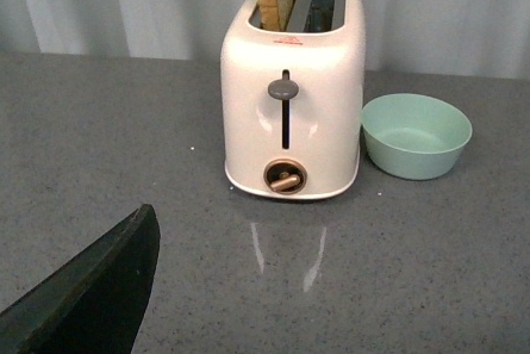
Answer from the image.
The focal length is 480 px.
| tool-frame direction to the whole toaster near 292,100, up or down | Down |
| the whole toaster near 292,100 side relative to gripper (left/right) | Left |
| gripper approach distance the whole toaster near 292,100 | 0.276 m |
